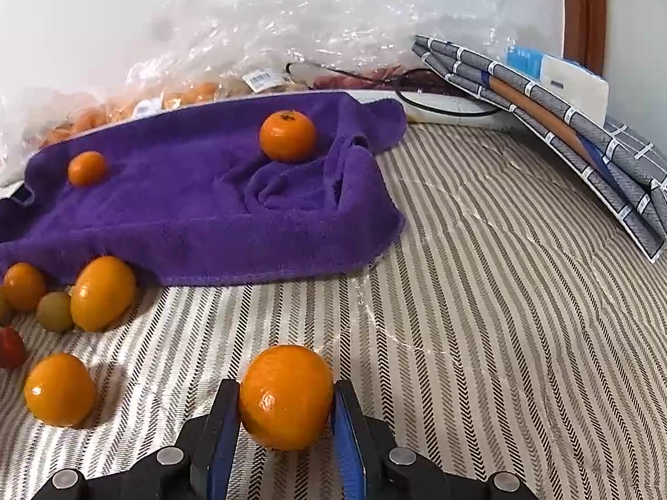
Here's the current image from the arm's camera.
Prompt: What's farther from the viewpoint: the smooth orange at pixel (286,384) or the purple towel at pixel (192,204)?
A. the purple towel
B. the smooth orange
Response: A

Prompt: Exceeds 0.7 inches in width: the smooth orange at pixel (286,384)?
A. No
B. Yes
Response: B

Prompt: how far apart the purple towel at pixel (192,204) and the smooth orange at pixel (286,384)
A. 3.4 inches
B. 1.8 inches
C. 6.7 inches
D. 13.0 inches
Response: C

